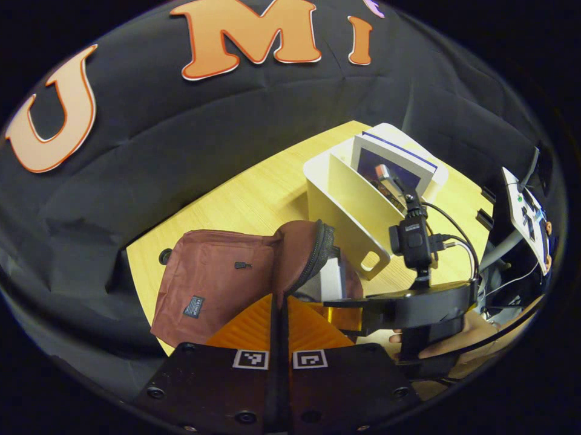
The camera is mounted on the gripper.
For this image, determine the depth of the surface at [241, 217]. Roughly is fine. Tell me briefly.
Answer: Looks like 543 millimeters.
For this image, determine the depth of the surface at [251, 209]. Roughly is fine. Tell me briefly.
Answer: Looks like 556 millimeters.
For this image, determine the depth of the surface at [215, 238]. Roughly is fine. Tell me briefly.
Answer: Looks like 371 millimeters.
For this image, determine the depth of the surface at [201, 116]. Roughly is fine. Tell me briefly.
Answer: Looks like 352 millimeters.
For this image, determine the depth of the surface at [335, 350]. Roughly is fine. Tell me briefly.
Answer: Looks like 67 millimeters.
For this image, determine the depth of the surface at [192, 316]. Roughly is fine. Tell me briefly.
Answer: Looks like 278 millimeters.
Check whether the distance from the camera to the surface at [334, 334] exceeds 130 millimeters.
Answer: no
